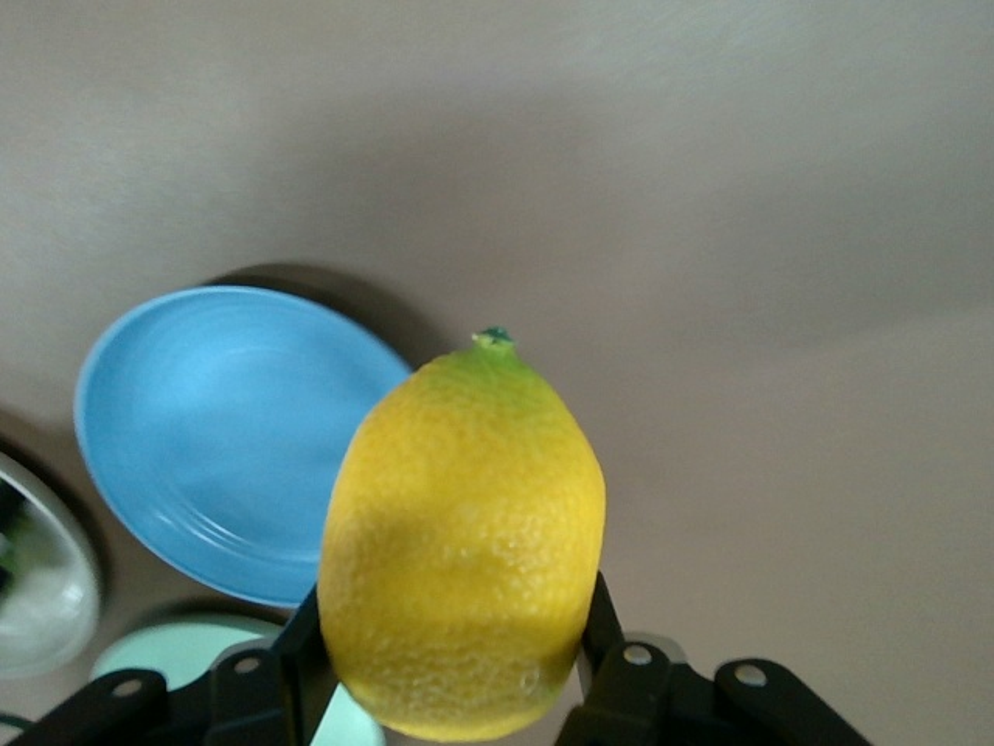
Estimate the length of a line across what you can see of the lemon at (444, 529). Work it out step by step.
True span ≈ 6.2 cm
Edges: (331, 505), (597, 563)
Apparent span = √((597 - 331)² + (563 - 505)²) = 272 px
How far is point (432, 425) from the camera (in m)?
0.133
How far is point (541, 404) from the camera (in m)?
0.142
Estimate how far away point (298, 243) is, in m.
0.288
